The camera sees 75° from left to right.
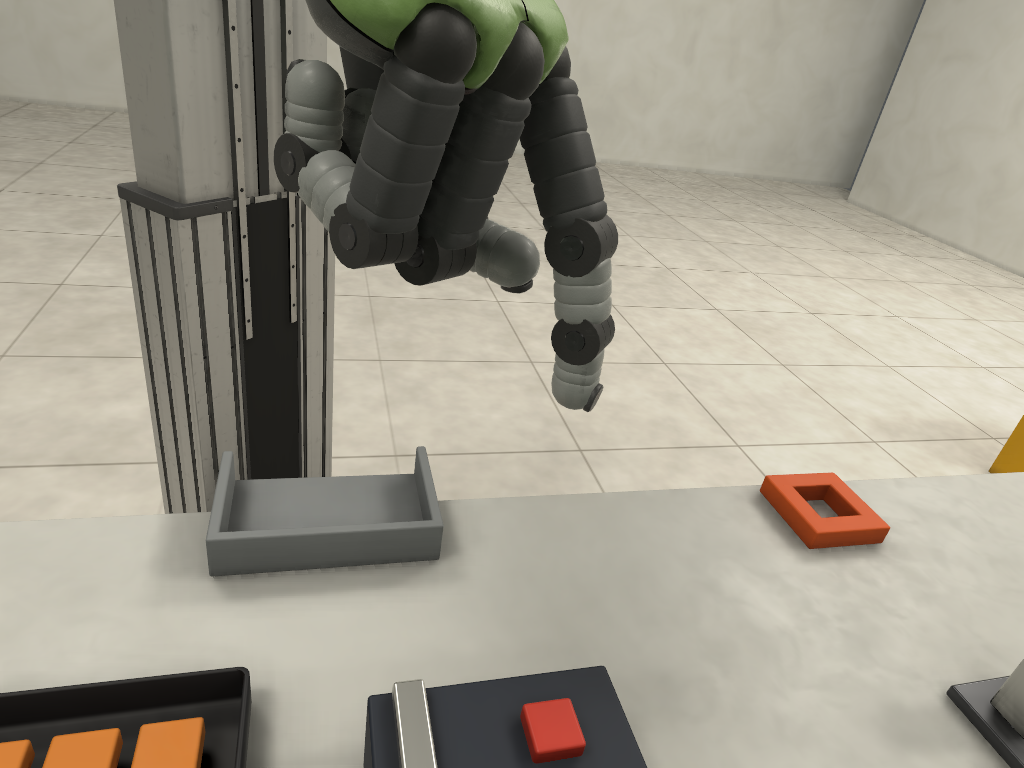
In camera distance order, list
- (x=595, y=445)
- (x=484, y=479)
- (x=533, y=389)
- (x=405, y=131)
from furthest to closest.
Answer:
(x=533, y=389) > (x=595, y=445) > (x=484, y=479) > (x=405, y=131)

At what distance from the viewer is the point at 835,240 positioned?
17.249 feet

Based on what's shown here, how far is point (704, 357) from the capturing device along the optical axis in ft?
9.69

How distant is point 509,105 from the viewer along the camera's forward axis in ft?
0.48

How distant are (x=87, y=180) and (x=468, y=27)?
4554 mm

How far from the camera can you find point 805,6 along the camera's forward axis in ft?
20.94

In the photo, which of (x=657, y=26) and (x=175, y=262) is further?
(x=657, y=26)

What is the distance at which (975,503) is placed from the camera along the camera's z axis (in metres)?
0.68

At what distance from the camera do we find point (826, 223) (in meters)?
5.76

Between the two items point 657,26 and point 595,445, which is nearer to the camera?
point 595,445

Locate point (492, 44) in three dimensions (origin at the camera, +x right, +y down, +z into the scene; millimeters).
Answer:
(-4, -69, 135)

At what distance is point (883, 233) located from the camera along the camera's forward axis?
5.75 m

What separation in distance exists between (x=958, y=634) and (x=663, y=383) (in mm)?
2188

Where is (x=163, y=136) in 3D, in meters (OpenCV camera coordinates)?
(-0.394, -0.280, 0.751)

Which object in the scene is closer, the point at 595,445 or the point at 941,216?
the point at 595,445

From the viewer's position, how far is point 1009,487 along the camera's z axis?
2.349 ft

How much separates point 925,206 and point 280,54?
658.1 cm

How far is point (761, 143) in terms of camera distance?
7.00m

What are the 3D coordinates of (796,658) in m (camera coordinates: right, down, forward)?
(0.201, 0.194, 0.470)

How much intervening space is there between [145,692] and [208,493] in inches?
26.14

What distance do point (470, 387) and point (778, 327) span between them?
184.0cm

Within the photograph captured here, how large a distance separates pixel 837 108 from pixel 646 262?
4.52m

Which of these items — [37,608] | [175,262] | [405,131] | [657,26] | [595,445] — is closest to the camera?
[405,131]
